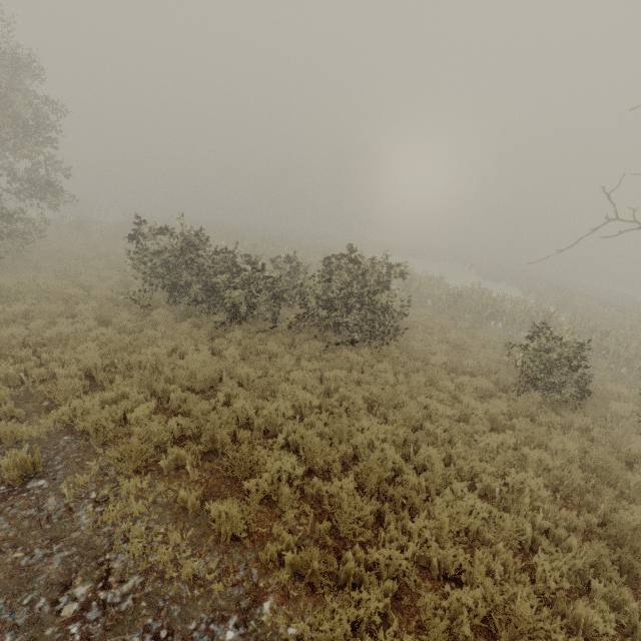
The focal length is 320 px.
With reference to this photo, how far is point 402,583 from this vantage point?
430 centimetres

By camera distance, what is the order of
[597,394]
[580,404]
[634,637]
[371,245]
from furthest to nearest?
[371,245], [597,394], [580,404], [634,637]

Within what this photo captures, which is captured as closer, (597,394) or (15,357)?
(15,357)

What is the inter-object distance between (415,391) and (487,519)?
354 centimetres

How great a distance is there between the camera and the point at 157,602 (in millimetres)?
3732

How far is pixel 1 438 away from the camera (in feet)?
17.9

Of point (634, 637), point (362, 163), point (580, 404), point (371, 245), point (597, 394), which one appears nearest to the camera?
point (634, 637)

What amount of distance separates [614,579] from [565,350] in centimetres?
590

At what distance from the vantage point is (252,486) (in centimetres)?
500

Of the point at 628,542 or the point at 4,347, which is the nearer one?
the point at 628,542

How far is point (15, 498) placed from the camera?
4.70 meters

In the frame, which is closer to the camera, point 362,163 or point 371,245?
point 371,245

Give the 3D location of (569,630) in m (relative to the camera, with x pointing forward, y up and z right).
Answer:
(3.66, -3.54, 2.85)

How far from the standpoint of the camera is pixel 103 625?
11.4ft

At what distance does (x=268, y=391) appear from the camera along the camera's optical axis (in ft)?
24.7

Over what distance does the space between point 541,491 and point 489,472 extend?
88 cm

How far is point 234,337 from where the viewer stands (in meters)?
10.7

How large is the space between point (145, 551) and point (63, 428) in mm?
3371

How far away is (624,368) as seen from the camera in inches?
569

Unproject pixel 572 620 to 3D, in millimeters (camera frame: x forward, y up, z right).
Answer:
(3963, -3709, 3115)
